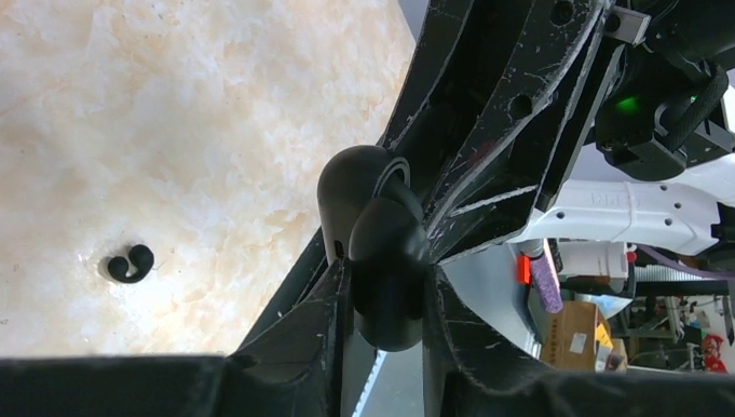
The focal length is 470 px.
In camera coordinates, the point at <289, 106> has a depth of 0.446 m.
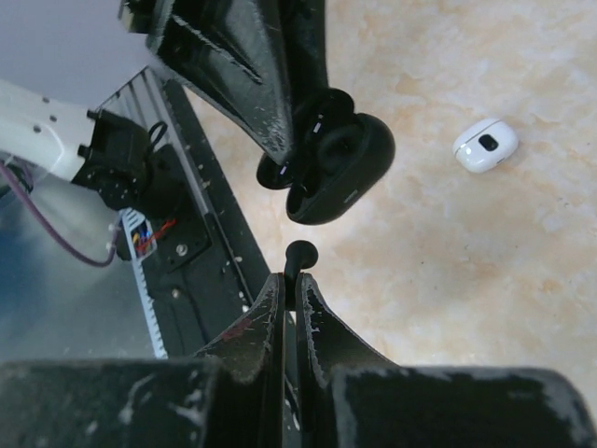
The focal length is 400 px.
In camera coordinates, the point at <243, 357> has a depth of 0.076 m.
